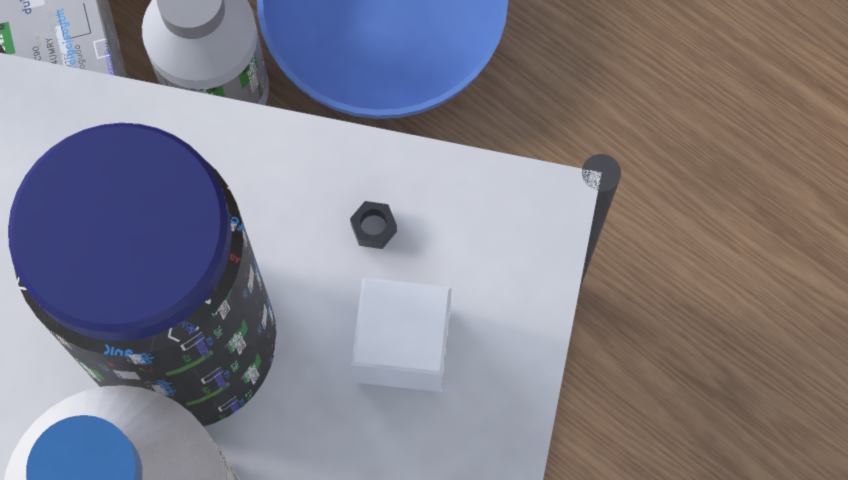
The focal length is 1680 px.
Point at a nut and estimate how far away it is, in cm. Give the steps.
Location: (373, 211)
Edges: (364, 201), (382, 247)
Apparent size = sqrt((382 - 364)^2 + (247 - 201)^2) = 49 px
Actual size: about 2.0 cm
Depth = focal length * actual size / apparent size = 1680 * 2.0 / 49 = 68.6 cm
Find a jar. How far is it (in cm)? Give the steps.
Location: (144, 268)
Edges: (66, 349), (233, 198)
Apparent size = sqrt((233 - 66)^2 + (349 - 198)^2) = 225 px
Actual size: about 6.9 cm
Depth = focal length * actual size / apparent size = 1680 * 6.9 / 225 = 51.5 cm
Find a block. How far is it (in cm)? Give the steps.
Location: (401, 334)
Edges: (356, 329), (446, 339)
Apparent size = sqrt((446 - 356)^2 + (339 - 329)^2) = 91 px
Actual size: about 3.3 cm
Depth = focal length * actual size / apparent size = 1680 * 3.3 / 91 = 60.9 cm
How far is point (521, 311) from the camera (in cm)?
64.6
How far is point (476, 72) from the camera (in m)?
0.83
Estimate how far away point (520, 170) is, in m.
0.66
